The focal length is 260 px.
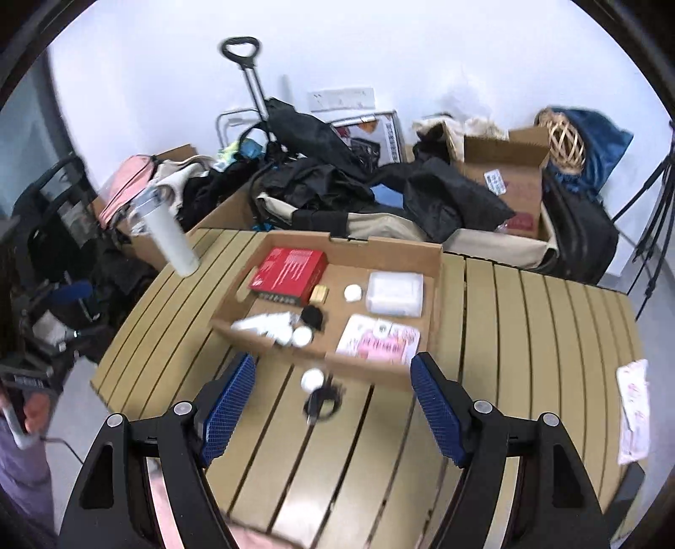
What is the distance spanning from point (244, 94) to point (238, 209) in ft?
1.816

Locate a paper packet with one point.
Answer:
(633, 410)

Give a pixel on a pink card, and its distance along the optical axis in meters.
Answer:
[378, 340], 0.348 meters

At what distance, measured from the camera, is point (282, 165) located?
67.1 cm

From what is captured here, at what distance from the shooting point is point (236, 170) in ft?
2.425

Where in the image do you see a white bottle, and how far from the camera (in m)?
(169, 237), 0.467 m

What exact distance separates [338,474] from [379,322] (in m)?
0.215

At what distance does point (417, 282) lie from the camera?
14.52 inches

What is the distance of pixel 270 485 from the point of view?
0.253 metres

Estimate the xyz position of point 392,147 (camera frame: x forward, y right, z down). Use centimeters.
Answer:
(76.8, 19.9, -46.7)

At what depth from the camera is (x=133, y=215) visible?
707 millimetres

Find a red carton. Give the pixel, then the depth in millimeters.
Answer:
(291, 270), 438 millimeters

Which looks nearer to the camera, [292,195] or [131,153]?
[292,195]

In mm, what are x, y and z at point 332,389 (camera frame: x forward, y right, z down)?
(321, 0, 134)

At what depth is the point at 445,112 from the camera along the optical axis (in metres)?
0.642

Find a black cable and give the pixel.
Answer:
[323,401]

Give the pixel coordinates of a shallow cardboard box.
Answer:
[325,353]

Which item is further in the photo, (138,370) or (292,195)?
(292,195)

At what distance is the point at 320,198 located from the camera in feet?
1.939

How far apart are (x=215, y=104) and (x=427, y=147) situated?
3.094 feet

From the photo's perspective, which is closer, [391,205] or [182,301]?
[182,301]

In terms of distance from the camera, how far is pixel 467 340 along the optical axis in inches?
13.55

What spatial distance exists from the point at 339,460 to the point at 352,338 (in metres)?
0.168
